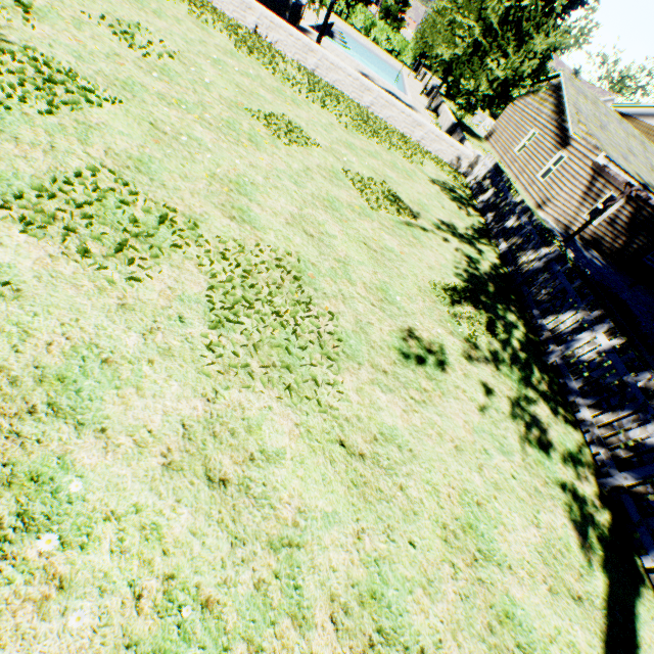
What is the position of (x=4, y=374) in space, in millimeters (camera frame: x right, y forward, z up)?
(-2309, 2342, -340)

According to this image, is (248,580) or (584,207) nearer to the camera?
(248,580)

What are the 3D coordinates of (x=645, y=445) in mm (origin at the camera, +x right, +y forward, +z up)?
(4593, 4719, -1703)

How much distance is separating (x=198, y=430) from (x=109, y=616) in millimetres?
1180

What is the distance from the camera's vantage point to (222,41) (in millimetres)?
9820

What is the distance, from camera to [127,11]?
25.2 ft

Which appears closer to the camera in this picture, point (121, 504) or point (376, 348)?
point (121, 504)

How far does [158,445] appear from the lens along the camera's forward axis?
2.53 metres

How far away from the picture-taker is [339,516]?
2840 millimetres

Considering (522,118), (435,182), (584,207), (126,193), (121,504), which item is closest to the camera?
(121,504)

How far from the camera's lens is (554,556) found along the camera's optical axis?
12.1 ft

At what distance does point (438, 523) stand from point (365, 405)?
4.43ft

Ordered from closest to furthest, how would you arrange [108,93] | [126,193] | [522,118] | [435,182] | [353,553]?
[353,553] < [126,193] < [108,93] < [435,182] < [522,118]

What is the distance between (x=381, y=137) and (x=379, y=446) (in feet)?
37.7

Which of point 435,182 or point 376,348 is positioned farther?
point 435,182

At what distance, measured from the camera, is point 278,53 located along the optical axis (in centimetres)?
1199

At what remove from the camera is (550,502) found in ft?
13.8

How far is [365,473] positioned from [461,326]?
12.2ft

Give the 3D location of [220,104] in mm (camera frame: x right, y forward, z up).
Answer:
(-2268, 6945, 4721)

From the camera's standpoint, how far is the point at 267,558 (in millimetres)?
2406

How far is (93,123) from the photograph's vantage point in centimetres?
456

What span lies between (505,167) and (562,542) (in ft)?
84.8

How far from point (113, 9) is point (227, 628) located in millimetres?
11335
